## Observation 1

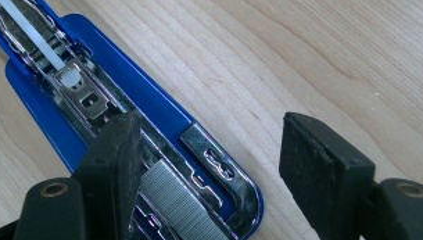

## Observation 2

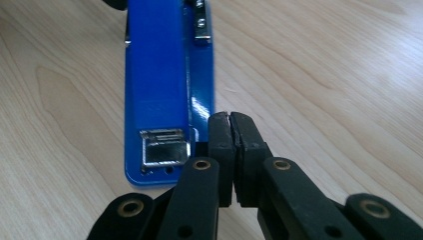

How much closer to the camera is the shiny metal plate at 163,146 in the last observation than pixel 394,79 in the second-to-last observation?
4.7 cm
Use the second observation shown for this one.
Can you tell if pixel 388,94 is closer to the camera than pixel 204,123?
no
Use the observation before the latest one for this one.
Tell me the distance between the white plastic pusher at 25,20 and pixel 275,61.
11.4 cm
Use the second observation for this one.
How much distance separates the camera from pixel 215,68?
14.5 cm
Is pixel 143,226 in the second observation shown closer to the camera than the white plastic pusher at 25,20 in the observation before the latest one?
yes
